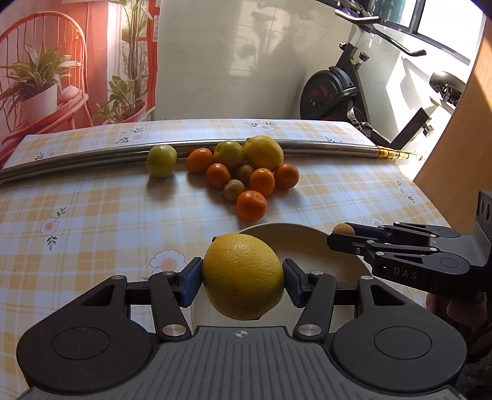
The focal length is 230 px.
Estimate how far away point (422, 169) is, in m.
0.461
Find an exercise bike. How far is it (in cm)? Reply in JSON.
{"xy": [332, 95], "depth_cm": 111.2}
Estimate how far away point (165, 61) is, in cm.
106.1
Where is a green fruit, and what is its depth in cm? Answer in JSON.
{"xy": [161, 157], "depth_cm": 29.0}
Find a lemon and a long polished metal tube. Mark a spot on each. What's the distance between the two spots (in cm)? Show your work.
Lemon: pixel (241, 271), depth ≈ 11.9 cm
Long polished metal tube: pixel (135, 153), depth ≈ 31.5 cm
Gap in the image plane ≈ 19.8 cm
Depth gap = 31.5 - 11.9 = 19.6 cm
Straight-line distance = √(gap in the image plane² + depth gap²) = √(19.8² + 19.6²) = 27.9 cm
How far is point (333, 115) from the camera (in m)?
1.127
